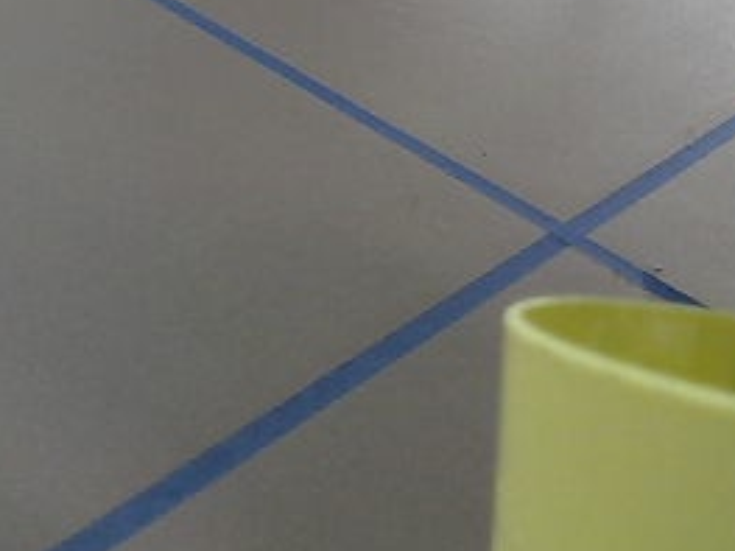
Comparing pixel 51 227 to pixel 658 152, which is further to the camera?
pixel 658 152

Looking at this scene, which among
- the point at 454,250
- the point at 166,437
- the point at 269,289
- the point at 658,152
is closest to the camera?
the point at 166,437

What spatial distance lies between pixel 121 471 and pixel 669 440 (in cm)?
26.9

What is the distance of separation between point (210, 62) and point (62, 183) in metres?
0.117

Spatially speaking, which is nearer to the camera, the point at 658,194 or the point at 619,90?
the point at 658,194

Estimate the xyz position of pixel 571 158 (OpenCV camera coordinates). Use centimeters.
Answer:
(9.1, -5.2, 57.3)

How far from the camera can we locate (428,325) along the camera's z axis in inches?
17.97

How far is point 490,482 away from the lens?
15.68 inches

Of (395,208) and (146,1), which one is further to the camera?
(146,1)

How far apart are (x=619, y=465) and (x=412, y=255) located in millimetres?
352

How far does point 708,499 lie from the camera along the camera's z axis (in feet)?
0.430

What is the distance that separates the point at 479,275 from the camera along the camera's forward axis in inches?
19.14

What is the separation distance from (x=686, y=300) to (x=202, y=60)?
0.776ft

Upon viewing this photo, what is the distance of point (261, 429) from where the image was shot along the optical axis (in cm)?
40.2

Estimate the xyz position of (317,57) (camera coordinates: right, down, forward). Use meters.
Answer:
(-0.023, -0.100, 0.604)

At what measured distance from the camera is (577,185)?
1.815 feet

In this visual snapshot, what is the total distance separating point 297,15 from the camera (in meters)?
0.635

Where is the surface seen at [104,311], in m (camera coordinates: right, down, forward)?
(-0.083, 0.012, 0.434)

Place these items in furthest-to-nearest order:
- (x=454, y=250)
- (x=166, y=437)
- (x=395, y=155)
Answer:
1. (x=395, y=155)
2. (x=454, y=250)
3. (x=166, y=437)

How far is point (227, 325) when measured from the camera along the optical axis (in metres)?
0.438

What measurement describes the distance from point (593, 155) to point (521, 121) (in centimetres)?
3.7

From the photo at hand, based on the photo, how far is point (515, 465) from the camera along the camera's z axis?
154 mm

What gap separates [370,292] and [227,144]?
10.2 cm
